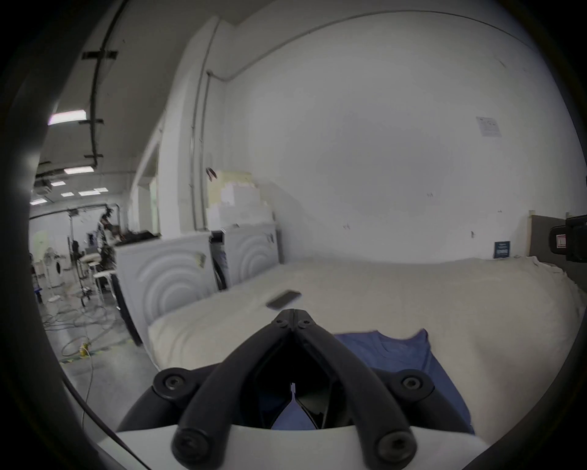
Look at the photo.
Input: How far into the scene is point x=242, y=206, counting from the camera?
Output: 126.4 centimetres.
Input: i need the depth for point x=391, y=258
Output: 114.7 centimetres.
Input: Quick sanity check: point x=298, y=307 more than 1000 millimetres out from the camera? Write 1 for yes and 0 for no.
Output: 0
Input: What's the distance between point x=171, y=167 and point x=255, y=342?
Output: 220.0 centimetres.
